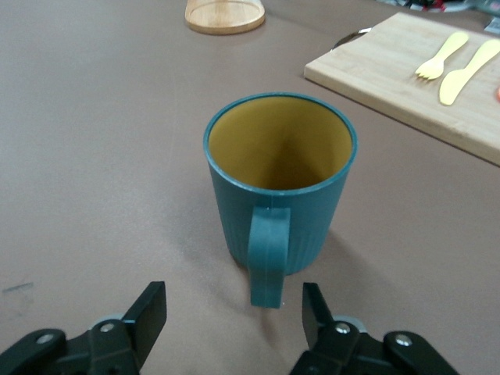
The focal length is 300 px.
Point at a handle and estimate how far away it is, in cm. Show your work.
Pixel: (269, 228)
Endpoints: (247, 255), (286, 258)
Span in pixels = sqrt((286 - 247)**2 + (258 - 255)**2) = 39 px
Real span ~ 1.8 cm
Distance from the camera = focal length * real span / span in pixels = 300 * 1.8 / 39 = 13.8 cm
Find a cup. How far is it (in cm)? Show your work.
Pixel: (280, 148)
Endpoints: (268, 93), (309, 264)
Span in pixels = sqrt((309 - 268)**2 + (264 - 93)**2) = 176 px
Real span ~ 11.7 cm
Distance from the camera = focal length * real span / span in pixels = 300 * 11.7 / 176 = 19.9 cm
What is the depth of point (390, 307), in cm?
19.7
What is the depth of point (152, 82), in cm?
39.2
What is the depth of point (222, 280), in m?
0.213
